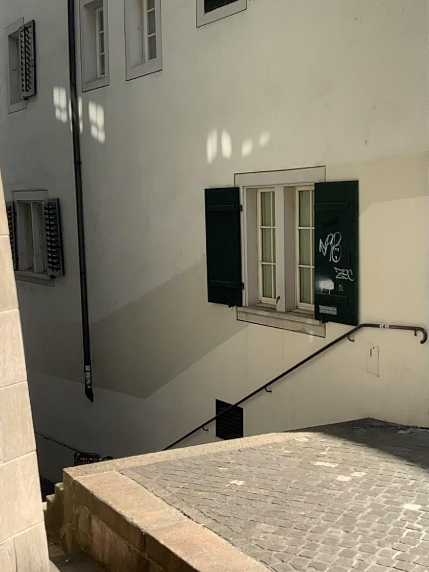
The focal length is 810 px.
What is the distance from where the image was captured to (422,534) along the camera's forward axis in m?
4.53

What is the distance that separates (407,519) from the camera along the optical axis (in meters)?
4.77

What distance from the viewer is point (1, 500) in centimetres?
321

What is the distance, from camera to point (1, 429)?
3.22 m
